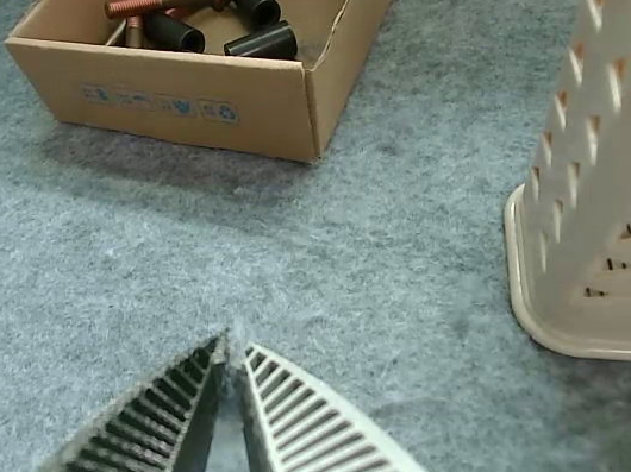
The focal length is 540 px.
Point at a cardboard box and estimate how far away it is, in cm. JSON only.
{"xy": [269, 107], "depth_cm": 21.6}
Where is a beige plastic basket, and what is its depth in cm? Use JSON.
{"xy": [568, 216], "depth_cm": 14.4}
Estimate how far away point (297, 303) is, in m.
0.203
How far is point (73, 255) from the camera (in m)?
0.238
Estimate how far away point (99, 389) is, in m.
0.200
